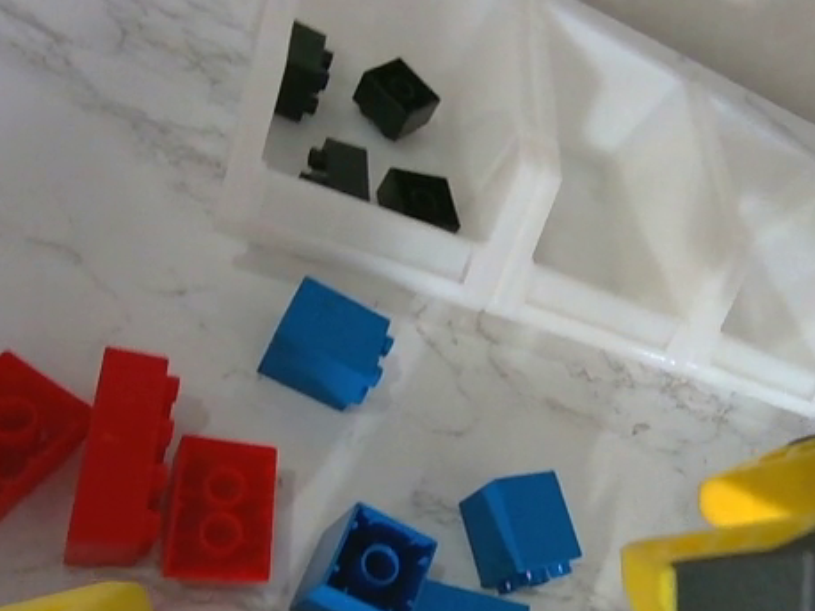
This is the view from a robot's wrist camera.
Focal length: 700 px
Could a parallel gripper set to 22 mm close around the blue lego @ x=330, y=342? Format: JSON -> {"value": false}
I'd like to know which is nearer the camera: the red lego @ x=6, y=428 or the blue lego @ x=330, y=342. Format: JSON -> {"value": "red lego"}
